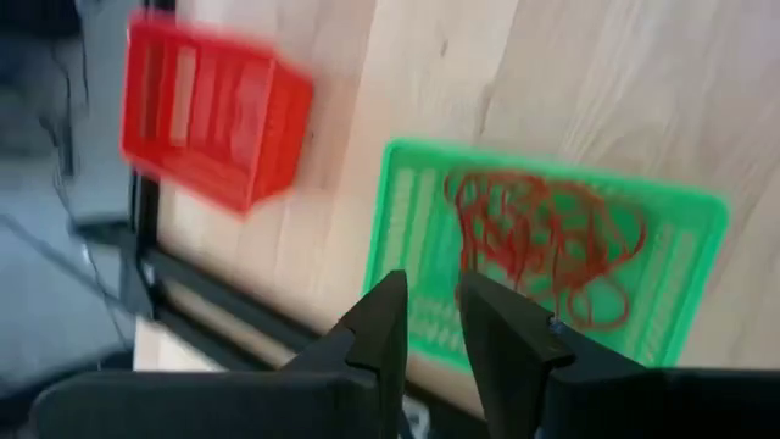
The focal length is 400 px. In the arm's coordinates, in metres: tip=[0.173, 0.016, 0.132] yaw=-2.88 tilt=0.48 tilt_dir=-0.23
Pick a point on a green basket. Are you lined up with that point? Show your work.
Green basket: pixel (416, 238)
Where the gripper would land: (509, 227)
Gap right in the image ~ -0.054 m
Gap up in the image ~ -0.008 m
Image right, in the arm's axes = (cos(yaw), sin(yaw)) = (cos(-2.88), sin(-2.88)) = (-0.966, -0.259)
Image up, in the arm's axes = (-sin(yaw), cos(yaw)) = (0.259, -0.966)
Move = gap right * image right + gap up * image up = -0.054 * (-0.966, -0.259) + (-0.008) * (0.259, -0.966) = (0.050, 0.022) m
Target = tip + move = (0.173, 0.016) + (0.050, 0.022) = (0.223, 0.038) m
Distance to move = sqrt(0.050**2 + 0.022**2) = 0.055 m
Lined up (within 0.02 m)? 0.055 >= 0.02, so no
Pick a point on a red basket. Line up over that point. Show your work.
Red basket: pixel (217, 99)
Where the gripper would land: (509, 227)
Gap right in the image ~ -0.243 m
Gap up in the image ~ 0.095 m
Image right, in the arm's axes = (cos(yaw), sin(yaw)) = (cos(-2.88), sin(-2.88)) = (-0.966, -0.259)
Image up, in the arm's axes = (-sin(yaw), cos(yaw)) = (0.259, -0.966)
Move = gap right * image right + gap up * image up = -0.243 * (-0.966, -0.259) + 0.095 * (0.259, -0.966) = (0.259, -0.029) m
Target = tip + move = (0.173, 0.016) + (0.259, -0.029) = (0.432, -0.013) m
Distance to move = sqrt(0.259**2 + (-0.029)**2) = 0.261 m
Already lined up (within 0.02 m)? 0.261 >= 0.02, so no
